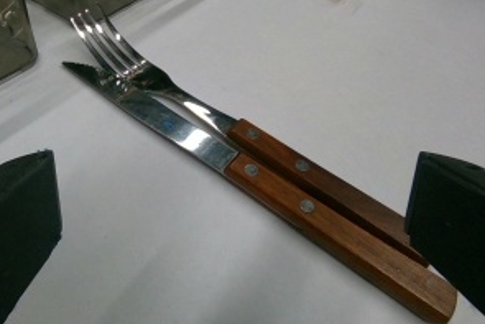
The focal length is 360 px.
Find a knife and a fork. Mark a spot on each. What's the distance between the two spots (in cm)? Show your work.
Knife: pixel (405, 280), depth: about 13.2 cm
Fork: pixel (117, 55), depth: about 20.2 cm
Offset across the image: about 15.9 cm
Depth offset = 20.2 - 13.2 = 7.0 cm
Distance = sqrt(offset across the image^2 + depth offset^2) = sqrt(15.9^2 + 7.0^2) = 17.4 cm
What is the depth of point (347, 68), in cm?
23.0
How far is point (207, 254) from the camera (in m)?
0.140
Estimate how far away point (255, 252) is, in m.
0.143
